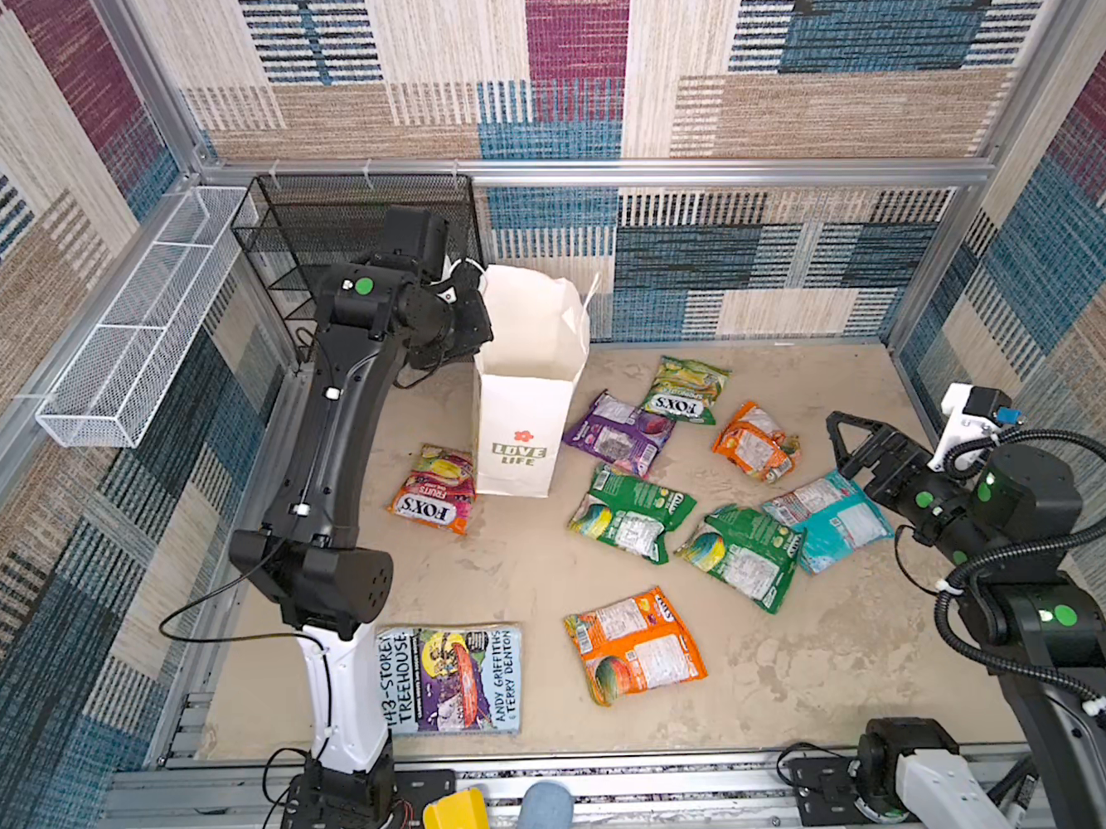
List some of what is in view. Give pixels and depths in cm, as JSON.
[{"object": "yellow green Fox's candy bag", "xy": [681, 389], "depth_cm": 112.7}, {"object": "green spring tea candy bag", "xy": [625, 511], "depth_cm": 97.0}, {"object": "purple berries candy bag", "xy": [624, 434], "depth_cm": 107.2}]
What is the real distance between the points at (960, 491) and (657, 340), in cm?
75.9
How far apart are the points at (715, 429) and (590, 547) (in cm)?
32.1
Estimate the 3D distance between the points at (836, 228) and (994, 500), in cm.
72.2
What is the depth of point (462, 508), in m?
0.974
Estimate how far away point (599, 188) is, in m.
1.026
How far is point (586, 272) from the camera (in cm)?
115.7
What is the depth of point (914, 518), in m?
0.597
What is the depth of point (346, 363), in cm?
51.6
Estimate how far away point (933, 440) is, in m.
1.151
